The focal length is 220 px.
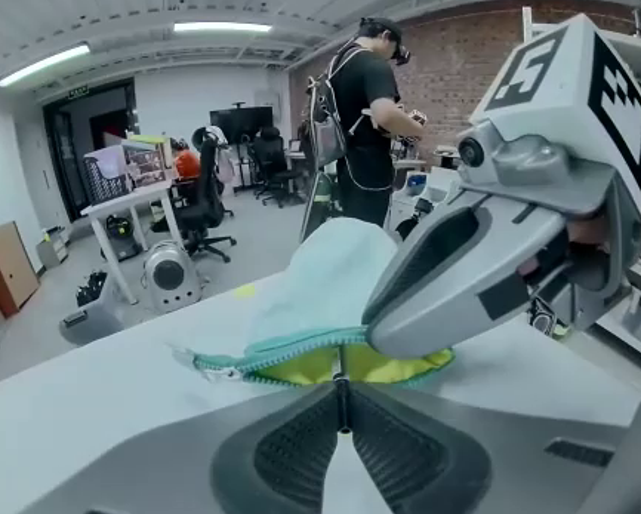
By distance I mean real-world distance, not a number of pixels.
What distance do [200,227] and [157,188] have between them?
527mm

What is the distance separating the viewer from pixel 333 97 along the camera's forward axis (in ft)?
2.684

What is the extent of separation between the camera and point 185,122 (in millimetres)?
3490

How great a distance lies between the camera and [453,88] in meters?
1.760

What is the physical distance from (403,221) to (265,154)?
272.7 centimetres

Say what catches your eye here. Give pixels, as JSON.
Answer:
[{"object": "thin black pen", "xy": [341, 391]}]

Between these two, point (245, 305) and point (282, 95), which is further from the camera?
point (282, 95)

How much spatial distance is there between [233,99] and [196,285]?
13.330ft

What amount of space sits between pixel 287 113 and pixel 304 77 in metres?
0.845

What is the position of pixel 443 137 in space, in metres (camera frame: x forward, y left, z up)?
(2.047, -1.279, 1.308)

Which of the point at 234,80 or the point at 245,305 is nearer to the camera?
the point at 245,305

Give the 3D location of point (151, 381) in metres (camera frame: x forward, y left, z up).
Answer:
(0.152, 0.148, -0.103)

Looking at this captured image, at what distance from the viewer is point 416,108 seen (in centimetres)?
219.2

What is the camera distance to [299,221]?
2.796 metres

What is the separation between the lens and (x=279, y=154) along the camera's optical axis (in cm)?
349.4

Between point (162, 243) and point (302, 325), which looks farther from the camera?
point (162, 243)

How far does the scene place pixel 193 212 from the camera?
164.7cm

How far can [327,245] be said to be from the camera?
0.224 metres
